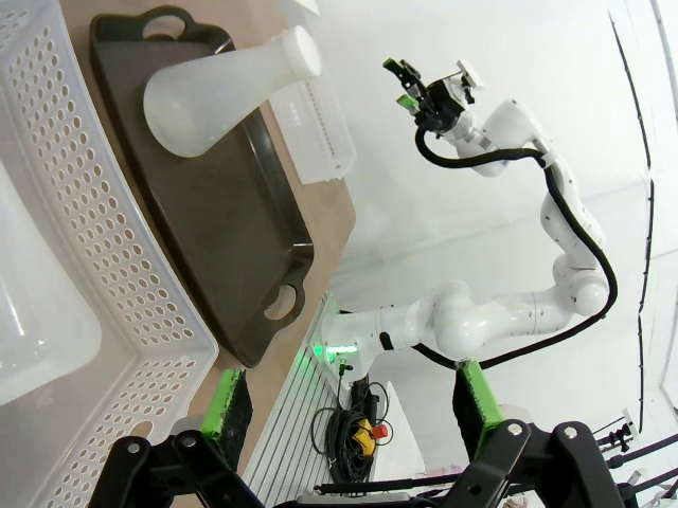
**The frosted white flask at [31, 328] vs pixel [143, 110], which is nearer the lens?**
frosted white flask at [31, 328]

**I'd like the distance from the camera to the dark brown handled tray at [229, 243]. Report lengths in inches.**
17.3

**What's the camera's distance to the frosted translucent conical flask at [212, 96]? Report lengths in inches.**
12.4

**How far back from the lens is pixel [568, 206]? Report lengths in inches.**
24.8

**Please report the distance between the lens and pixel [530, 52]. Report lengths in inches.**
43.0

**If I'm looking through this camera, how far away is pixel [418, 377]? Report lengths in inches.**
72.2

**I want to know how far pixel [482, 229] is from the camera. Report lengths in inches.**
59.6

